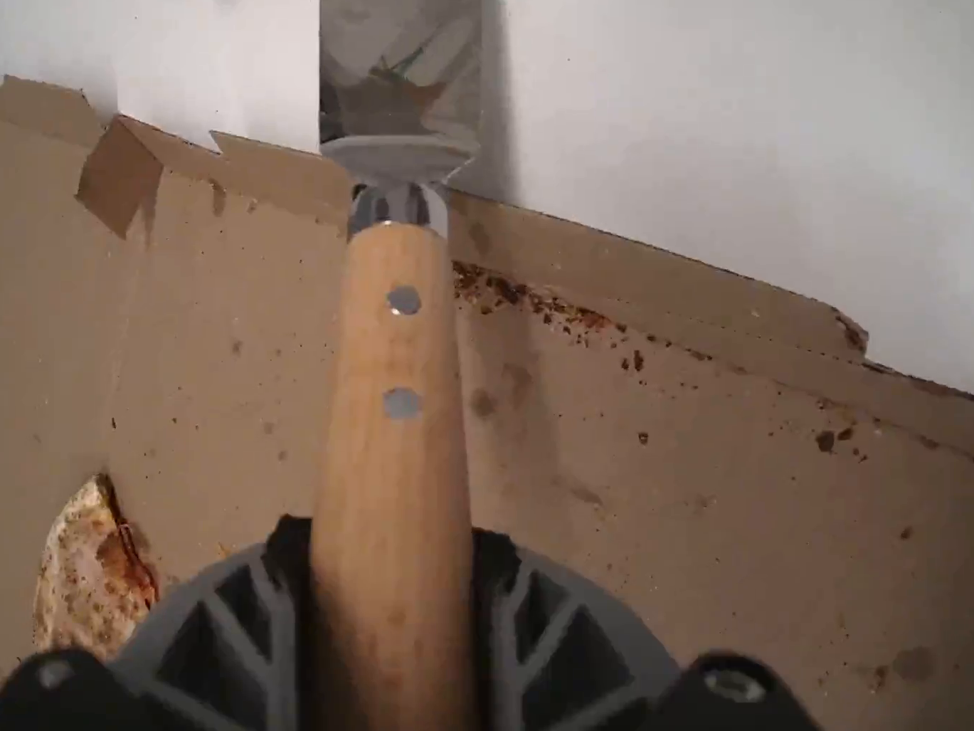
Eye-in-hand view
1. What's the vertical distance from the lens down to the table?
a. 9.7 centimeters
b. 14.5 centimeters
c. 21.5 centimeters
c
